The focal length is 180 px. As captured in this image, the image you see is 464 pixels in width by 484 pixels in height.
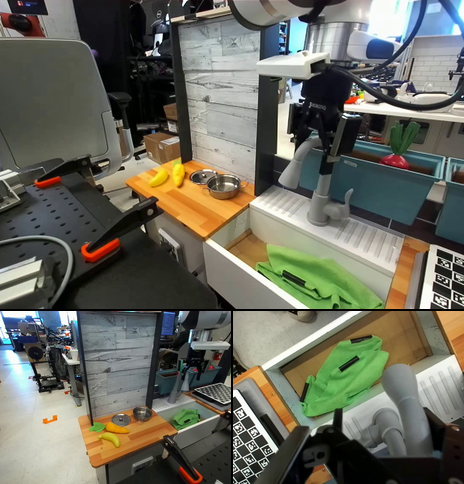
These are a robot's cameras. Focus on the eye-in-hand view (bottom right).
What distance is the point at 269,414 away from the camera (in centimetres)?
33.9

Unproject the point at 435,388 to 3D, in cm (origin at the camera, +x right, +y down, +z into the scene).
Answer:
(16.1, -1.7, 32.3)

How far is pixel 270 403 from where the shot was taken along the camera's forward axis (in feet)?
1.138

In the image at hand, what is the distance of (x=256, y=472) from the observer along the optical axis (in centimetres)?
33.0

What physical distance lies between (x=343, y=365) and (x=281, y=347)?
0.613 meters

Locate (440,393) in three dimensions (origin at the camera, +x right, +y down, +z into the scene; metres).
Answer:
(0.171, -0.007, 0.324)

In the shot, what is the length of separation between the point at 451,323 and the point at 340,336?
0.214 m

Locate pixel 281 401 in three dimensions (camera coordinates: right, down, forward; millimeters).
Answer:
(-131, 7, 348)

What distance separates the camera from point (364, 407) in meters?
0.340

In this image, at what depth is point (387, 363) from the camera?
411 mm

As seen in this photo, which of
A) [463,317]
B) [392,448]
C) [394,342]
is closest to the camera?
[392,448]

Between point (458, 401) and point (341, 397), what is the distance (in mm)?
225

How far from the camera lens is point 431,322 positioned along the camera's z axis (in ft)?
1.068

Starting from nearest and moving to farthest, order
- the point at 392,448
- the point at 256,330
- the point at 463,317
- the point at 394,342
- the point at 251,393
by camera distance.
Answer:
the point at 392,448
the point at 463,317
the point at 251,393
the point at 394,342
the point at 256,330

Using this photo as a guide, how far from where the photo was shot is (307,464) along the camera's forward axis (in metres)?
0.105

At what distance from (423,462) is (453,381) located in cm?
28.5

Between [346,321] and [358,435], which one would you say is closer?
[346,321]

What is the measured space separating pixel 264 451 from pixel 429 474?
1.022 ft

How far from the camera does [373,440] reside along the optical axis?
0.948 feet

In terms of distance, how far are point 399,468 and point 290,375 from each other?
0.376 metres

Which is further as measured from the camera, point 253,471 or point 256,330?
point 256,330

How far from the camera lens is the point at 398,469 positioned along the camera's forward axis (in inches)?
3.35
